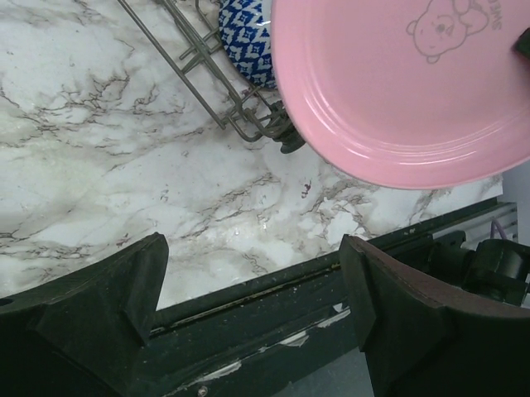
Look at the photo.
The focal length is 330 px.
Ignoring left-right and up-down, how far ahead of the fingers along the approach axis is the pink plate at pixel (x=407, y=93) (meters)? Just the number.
0.102
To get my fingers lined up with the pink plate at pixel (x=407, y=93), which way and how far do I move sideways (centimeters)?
right by 9.5
